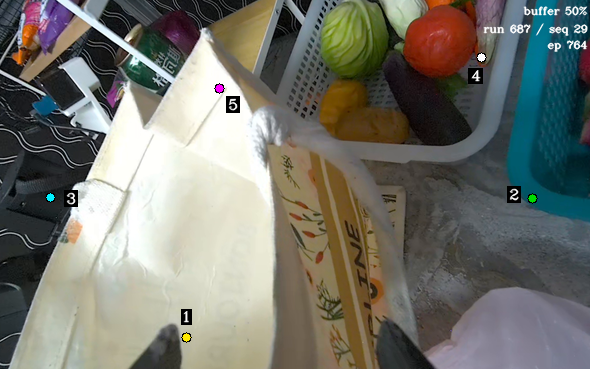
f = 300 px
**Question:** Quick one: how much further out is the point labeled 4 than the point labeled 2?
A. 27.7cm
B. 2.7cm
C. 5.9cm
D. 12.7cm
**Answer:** D

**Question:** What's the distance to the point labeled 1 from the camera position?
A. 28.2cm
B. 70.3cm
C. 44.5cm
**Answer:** A

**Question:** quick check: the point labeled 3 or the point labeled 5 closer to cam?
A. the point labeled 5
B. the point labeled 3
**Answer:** A

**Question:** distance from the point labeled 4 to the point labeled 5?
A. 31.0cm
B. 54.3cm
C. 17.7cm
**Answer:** A

